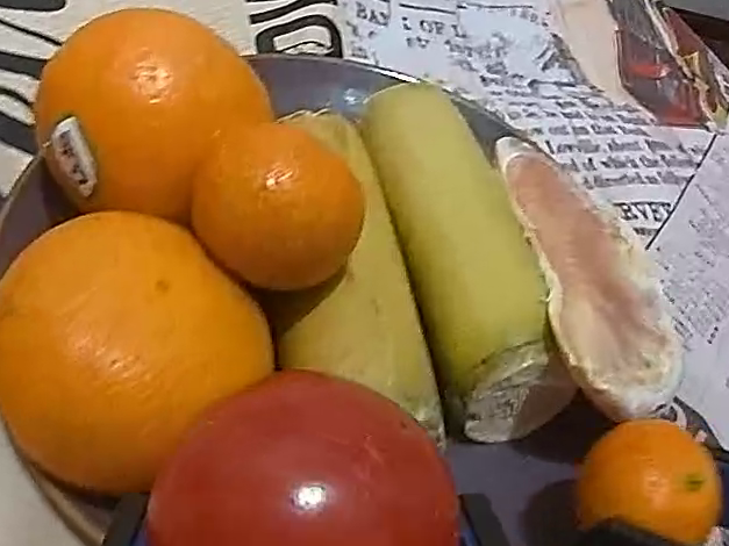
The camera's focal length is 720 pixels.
[request] To get the red tomato at pixel column 300, row 517 to the small mandarin, which way does it have to go in the frame: down or up?
[reply] up
[request] width of the small mandarin less than 5 centimetres?
[reply] Yes.
